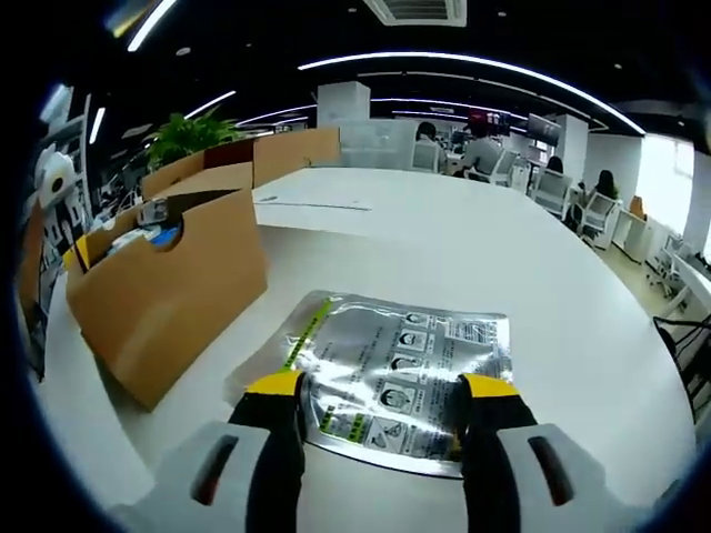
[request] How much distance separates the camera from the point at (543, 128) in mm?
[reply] 2096
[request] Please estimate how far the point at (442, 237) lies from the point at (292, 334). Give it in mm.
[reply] 234
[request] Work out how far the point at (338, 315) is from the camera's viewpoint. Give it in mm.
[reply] 164
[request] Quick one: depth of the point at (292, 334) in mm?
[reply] 148
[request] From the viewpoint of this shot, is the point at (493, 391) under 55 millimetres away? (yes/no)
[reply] no
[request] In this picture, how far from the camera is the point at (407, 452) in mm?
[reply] 83
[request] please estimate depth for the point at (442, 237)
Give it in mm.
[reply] 306
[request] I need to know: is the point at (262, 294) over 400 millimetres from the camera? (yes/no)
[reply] no
